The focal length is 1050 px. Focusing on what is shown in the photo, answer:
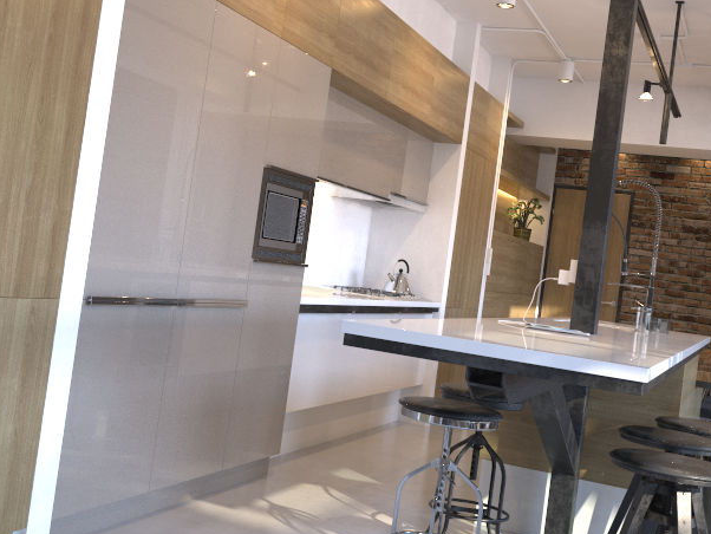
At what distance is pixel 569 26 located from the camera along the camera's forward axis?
722 cm

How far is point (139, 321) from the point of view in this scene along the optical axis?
372cm

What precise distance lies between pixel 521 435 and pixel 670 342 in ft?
2.58

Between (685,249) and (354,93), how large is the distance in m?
5.69

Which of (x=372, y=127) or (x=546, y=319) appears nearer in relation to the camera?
(x=546, y=319)

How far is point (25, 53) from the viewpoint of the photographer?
2944 mm

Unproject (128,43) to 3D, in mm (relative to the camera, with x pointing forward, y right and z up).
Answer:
(3419, -757, 745)

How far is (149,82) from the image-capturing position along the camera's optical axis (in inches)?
141

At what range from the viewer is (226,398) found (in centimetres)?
445

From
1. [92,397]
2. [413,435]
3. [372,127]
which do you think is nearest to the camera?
[92,397]

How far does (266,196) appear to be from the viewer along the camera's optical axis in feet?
15.0

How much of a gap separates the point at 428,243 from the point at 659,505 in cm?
438

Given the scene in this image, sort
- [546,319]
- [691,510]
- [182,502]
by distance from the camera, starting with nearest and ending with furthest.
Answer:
1. [691,510]
2. [182,502]
3. [546,319]

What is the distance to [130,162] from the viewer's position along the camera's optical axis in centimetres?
353

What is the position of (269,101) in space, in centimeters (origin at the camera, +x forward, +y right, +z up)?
(447, -37, 72)

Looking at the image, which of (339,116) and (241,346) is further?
(339,116)

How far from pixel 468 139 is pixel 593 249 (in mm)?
3296

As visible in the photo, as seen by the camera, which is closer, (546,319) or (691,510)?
(691,510)

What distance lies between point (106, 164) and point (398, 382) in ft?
12.5

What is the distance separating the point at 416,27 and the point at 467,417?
3782 millimetres

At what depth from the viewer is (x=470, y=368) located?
286 cm

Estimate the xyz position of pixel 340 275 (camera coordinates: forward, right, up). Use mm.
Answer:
(7198, -103, -59)

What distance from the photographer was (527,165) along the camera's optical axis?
10.3m
